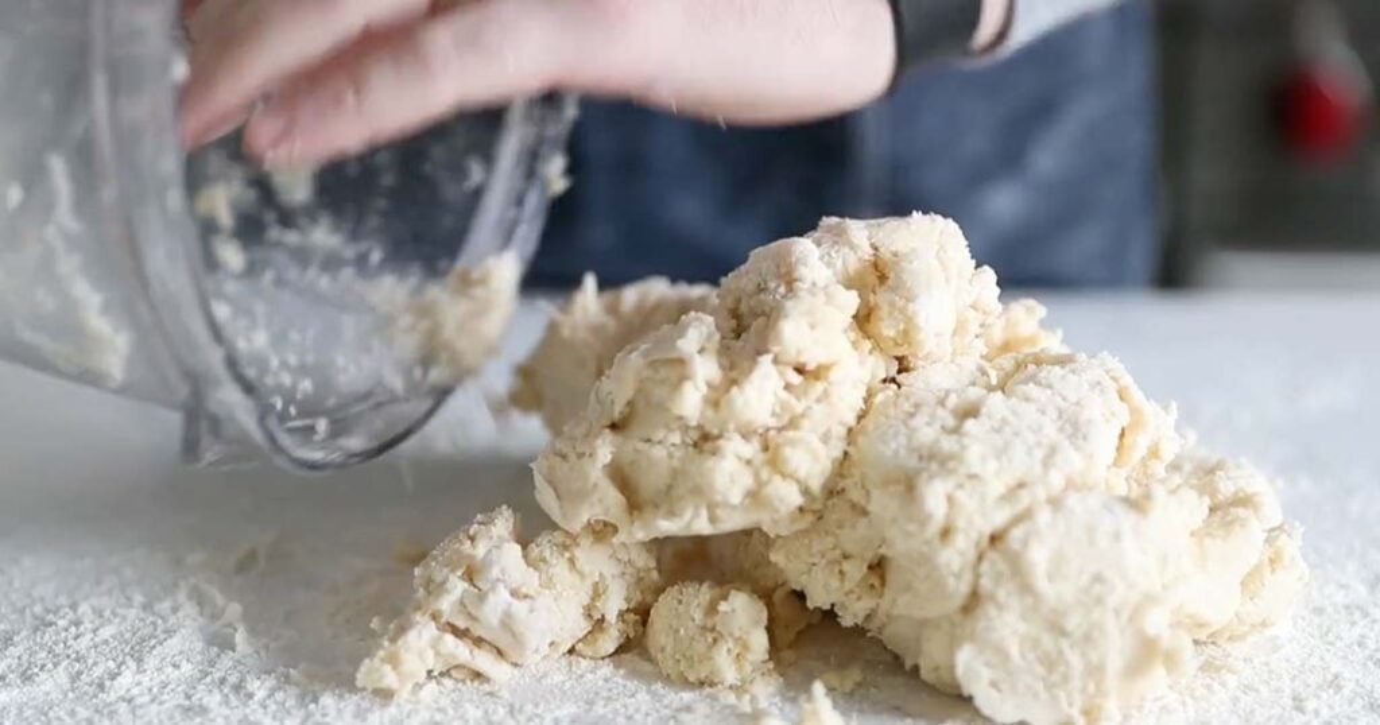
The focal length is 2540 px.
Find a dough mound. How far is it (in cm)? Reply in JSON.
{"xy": [1041, 539], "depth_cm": 77.9}
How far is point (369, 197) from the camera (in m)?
1.09
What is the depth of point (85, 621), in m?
0.87
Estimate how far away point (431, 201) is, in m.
1.10
